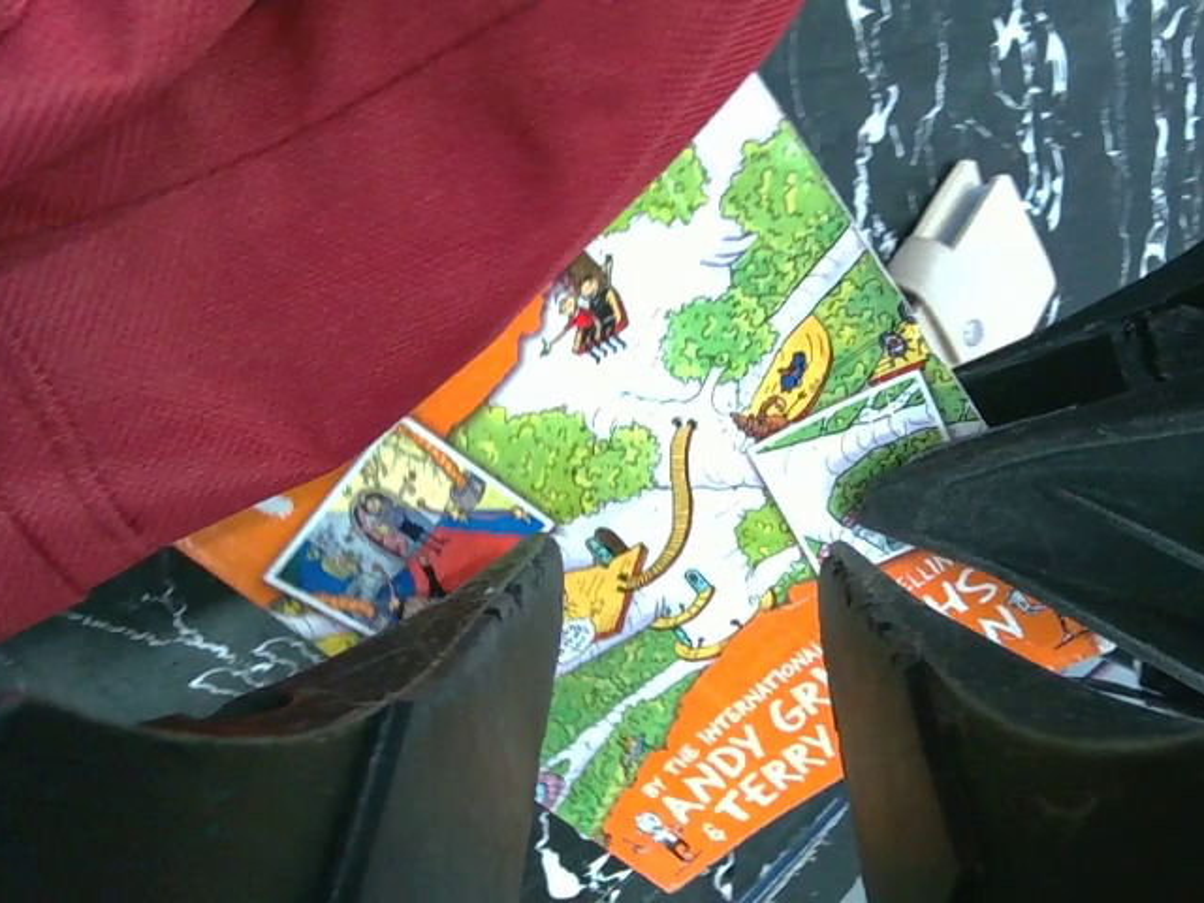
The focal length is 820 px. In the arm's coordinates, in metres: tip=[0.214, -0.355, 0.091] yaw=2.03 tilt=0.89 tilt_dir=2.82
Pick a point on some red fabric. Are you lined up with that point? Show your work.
Red fabric: pixel (279, 187)
Where the gripper would land if lowered vertically: (614, 522)
Error right in the picture ≈ -0.056 m
Error up in the picture ≈ 0.063 m
Picture right, in the arm's axes = (cos(yaw), sin(yaw)) = (cos(2.03), sin(2.03)) = (-0.443, 0.896)
Picture up, in the arm's axes = (-sin(yaw), cos(yaw)) = (-0.896, -0.443)
Move = error right * picture right + error up * picture up = -0.056 * (-0.443, 0.896) + 0.063 * (-0.896, -0.443) = (-0.032, -0.078) m
Goal = tip + move = (0.214, -0.355) + (-0.032, -0.078) = (0.182, -0.433) m
Length of the move = sqrt((-0.032)^2 + (-0.078)^2) = 0.084 m
Lined up (within 0.02 m)? 0.084 >= 0.02, so no
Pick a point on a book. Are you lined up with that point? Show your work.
Book: pixel (672, 424)
Where the gripper would land if lowered vertically: (614, 522)
Error right in the picture ≈ 0.010 m
Error up in the picture ≈ 0.020 m
Picture right, in the arm's axes = (cos(yaw), sin(yaw)) = (cos(2.03), sin(2.03)) = (-0.443, 0.896)
Picture up, in the arm's axes = (-sin(yaw), cos(yaw)) = (-0.896, -0.443)
Move = error right * picture right + error up * picture up = 0.010 * (-0.443, 0.896) + 0.020 * (-0.896, -0.443) = (-0.022, 0.000) m
Goal = tip + move = (0.214, -0.355) + (-0.022, 0.000) = (0.192, -0.355) m
Length of the move = sqrt((-0.022)^2 + 0.000^2) = 0.022 m
Lined up (within 0.02 m)? 0.022 >= 0.02, so no
